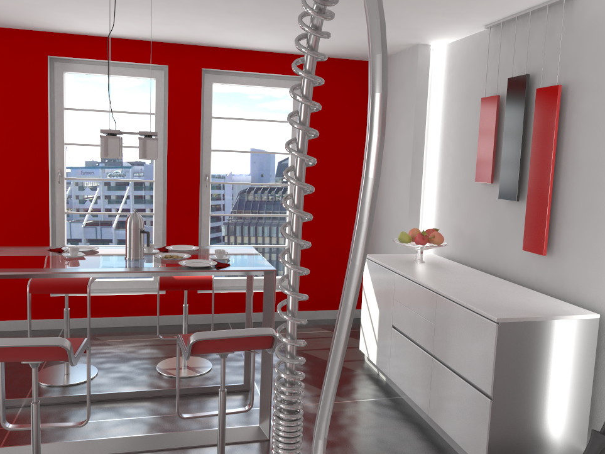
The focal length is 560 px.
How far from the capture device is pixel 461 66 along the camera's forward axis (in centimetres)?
434

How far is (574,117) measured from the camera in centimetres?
316

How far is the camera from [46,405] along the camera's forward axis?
3.54 metres

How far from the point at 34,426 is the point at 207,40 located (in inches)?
135

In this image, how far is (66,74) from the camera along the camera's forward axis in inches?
194

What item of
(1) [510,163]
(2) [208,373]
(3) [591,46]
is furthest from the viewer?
(2) [208,373]

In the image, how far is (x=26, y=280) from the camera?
495 centimetres

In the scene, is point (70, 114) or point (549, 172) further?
point (70, 114)

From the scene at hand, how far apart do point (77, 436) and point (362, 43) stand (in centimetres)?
358

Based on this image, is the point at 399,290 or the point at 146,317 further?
the point at 146,317

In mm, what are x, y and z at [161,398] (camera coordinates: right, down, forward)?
(-934, 1137, 3713)

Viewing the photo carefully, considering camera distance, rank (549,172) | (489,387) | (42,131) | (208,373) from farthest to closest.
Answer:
(42,131) → (208,373) → (549,172) → (489,387)

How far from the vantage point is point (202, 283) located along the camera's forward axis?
159 inches

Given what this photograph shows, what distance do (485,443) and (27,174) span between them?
4.17 metres

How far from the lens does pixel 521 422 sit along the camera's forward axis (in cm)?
284

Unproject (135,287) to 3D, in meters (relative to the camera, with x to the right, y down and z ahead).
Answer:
(-1.58, 0.57, 5.30)

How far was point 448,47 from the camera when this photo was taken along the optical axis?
4.53 m

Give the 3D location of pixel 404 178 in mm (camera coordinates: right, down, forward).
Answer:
(889, -423, 4831)

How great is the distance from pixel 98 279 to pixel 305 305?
2.00 metres

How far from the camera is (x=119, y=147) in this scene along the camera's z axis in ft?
9.98

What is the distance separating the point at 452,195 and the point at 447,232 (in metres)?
0.30

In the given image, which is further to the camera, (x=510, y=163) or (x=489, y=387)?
(x=510, y=163)

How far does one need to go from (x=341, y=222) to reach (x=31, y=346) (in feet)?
12.3
